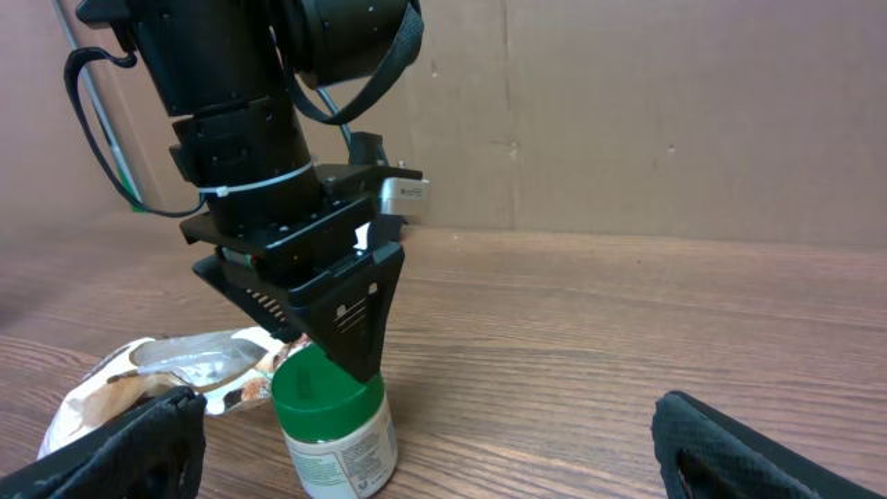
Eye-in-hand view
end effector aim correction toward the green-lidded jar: left 5.9 cm; down 11.7 cm
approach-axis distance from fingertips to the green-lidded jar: 11.6 cm
